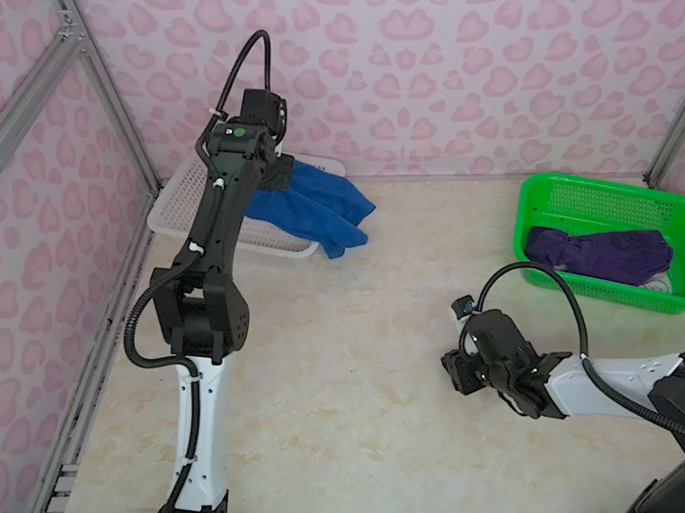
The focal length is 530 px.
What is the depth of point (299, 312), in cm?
101.5
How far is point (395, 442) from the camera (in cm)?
85.8
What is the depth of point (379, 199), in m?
1.21
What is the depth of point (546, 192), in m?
1.10
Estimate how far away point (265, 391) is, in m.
0.92
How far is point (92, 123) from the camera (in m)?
1.03
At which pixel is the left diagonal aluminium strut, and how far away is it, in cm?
(56, 53), 88.1 cm
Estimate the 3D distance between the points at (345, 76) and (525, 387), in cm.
68.3
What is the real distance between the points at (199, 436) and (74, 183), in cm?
59.4
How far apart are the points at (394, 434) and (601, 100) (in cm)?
79.3
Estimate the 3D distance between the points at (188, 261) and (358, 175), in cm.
67.6
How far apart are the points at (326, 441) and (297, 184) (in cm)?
47.1
